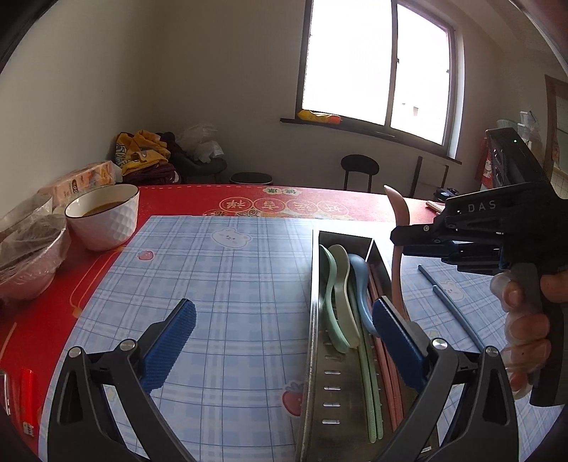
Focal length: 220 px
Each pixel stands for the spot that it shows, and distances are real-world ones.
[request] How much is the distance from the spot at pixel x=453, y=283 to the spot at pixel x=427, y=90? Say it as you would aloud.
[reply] seventy-one inches
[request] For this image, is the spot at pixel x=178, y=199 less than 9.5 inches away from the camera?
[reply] no
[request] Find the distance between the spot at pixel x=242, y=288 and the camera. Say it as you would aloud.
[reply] ten inches
